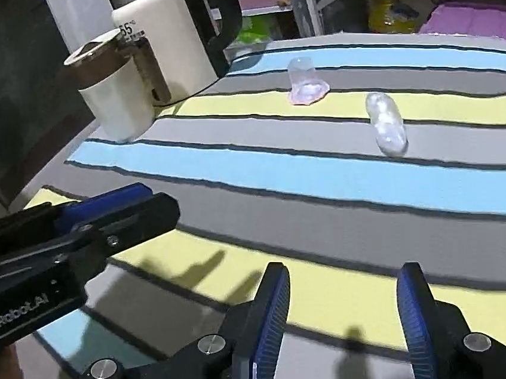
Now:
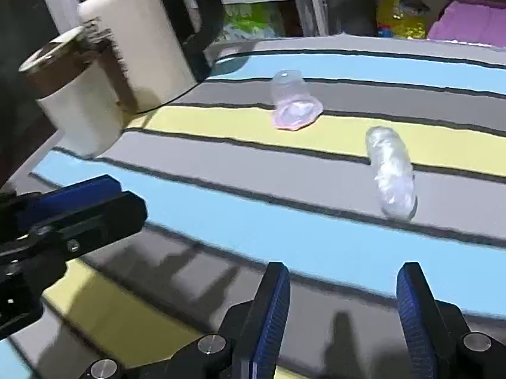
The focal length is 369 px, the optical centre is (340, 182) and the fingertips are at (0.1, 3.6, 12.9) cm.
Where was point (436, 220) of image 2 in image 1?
[424, 155]
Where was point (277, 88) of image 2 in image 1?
[292, 73]
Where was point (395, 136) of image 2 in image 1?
[388, 98]
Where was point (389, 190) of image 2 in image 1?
[385, 133]
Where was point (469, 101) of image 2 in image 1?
[446, 75]
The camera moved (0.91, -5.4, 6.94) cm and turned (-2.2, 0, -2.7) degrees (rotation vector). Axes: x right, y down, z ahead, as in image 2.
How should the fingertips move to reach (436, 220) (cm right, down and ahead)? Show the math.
In image 1: (424, 155)
Lens distortion: small
With the camera's turn undone = (424, 155) rotated by (2.2, 0, 2.7) degrees = (426, 145)
Parallax in y = 145 - 220 = -75 px
Pixels from centre = 145 - 182 = -37 px
Depth = (focal length * move down - pixels from centre * move ahead) / parallax = (369 * (-5.4) - (-37) * 6.94) / (-75) = (-1992.6 - (-256.78)) / (-75) = -1735.82 / (-75) = 23.1 cm
Right of the camera ~ 6.2 cm
Down from the camera ~ 2.4 cm
From the fingertips = (right, down, depth) - fingertips = (6.2, 2.4, 23.1) - (0.1, 3.6, 12.9) = (6.1, -1.2, 10.2) cm
If I closed now, would that point be between the fingertips? no
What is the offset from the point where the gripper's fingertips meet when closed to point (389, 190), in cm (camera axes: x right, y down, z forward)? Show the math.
In image 1: (385, 133)
Lens distortion: small
With the camera's turn undone = (385, 133) rotated by (2.2, 0, 2.7) degrees = (388, 121)
Parallax in y = 121 - 190 = -69 px
Pixels from centre = 121 - 182 = -61 px
Depth = (focal length * move down - pixels from centre * move ahead) / parallax = (369 * (-5.4) - (-61) * 6.94) / (-69) = (-1992.6 - (-423.34)) / (-69) = -1569.26 / (-69) = 22.7 cm
Right of the camera = (x - centre x) * depth / focal length = (389 - 340) * 22.7 / 369 = 3.0 cm
Down from the camera = (y - centre y) * depth / focal length = (190 - 182) * 22.7 / 369 = 0.5 cm
From the fingertips = (right, down, depth) - fingertips = (3.0, 0.5, 22.7) - (0.1, 3.6, 12.9) = (2.9, -3.1, 9.8) cm
If I closed now, would that point be between the fingertips? no
